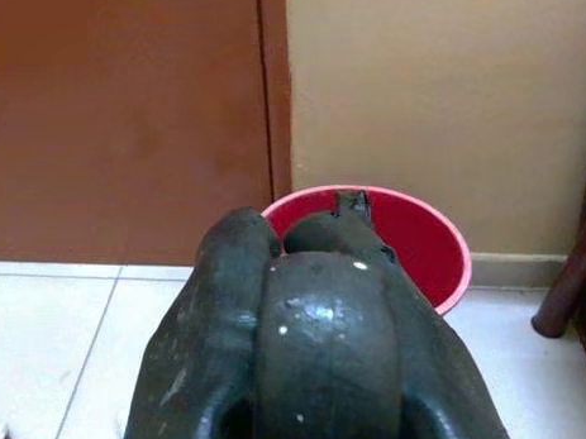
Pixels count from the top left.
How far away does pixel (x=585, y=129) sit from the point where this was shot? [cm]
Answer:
81.1 cm.
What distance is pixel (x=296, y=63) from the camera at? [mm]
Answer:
757 mm.
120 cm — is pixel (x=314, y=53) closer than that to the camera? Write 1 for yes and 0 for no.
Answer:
1
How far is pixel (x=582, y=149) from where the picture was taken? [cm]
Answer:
83.3 cm.
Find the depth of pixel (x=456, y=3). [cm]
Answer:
68.1 cm.
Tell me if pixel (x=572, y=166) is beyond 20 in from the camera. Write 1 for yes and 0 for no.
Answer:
1
